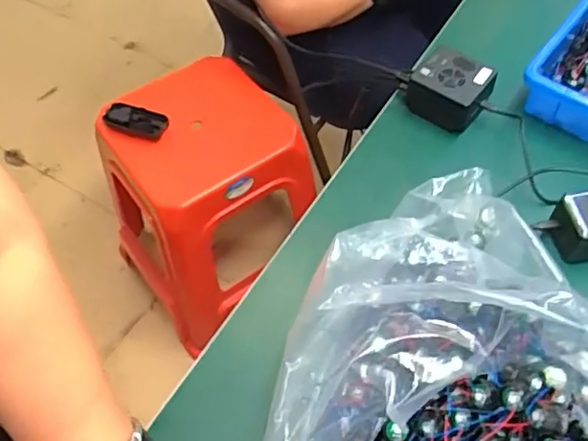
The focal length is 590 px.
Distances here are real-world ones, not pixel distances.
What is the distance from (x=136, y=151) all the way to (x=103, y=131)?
72 millimetres

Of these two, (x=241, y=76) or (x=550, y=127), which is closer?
(x=550, y=127)

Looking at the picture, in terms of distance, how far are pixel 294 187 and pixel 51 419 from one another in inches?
31.42

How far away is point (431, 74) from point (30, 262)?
1.643ft

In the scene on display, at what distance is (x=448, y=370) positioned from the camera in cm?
38.1

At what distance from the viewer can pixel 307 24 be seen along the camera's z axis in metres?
1.00

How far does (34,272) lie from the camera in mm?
290

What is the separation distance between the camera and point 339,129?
3.903 ft

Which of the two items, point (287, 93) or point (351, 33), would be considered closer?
point (351, 33)

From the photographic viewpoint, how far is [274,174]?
1036 mm

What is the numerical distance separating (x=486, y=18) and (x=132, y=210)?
2.950ft

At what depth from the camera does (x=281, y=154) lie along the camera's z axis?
1.03 metres

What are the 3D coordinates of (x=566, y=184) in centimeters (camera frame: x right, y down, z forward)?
(27.7, -3.7, 58.9)

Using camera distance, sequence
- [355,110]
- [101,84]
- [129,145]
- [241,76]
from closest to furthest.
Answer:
[355,110]
[129,145]
[241,76]
[101,84]

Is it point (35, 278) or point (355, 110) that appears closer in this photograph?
point (35, 278)

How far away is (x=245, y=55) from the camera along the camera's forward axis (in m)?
1.28

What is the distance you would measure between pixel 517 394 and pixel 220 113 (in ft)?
2.62

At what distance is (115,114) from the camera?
3.410 ft

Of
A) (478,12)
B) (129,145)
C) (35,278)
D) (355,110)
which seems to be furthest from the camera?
(129,145)

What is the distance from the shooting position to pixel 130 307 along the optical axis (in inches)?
54.06

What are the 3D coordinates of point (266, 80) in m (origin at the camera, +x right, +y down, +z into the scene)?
(-0.059, -0.305, 1.273)

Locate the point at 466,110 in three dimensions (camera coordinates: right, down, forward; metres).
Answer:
(0.188, -0.120, 0.633)

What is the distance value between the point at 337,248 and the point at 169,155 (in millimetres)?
617
